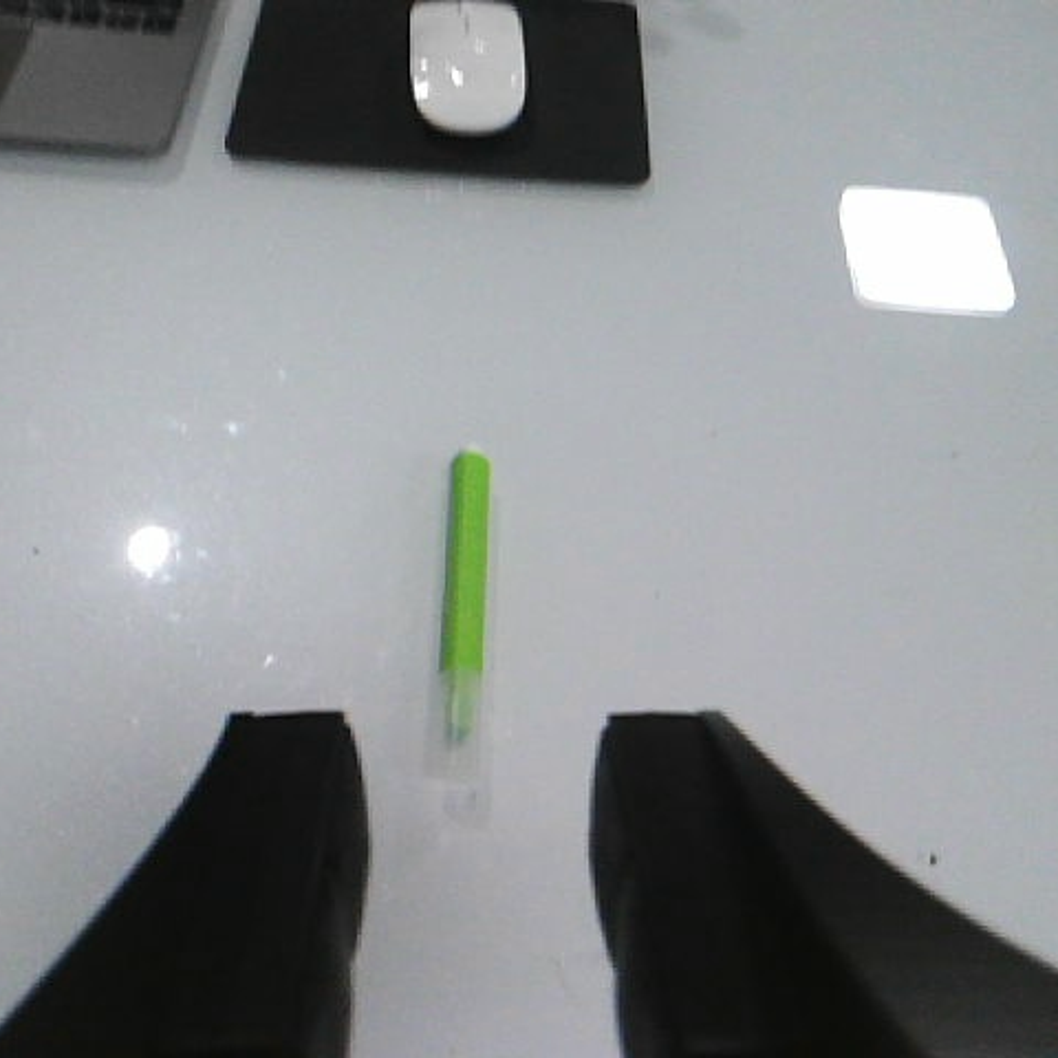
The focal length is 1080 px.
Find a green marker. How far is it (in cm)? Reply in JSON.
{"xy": [466, 560], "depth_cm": 39.5}
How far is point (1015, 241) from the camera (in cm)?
52.1
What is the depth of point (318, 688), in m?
0.378
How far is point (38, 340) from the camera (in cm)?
45.6
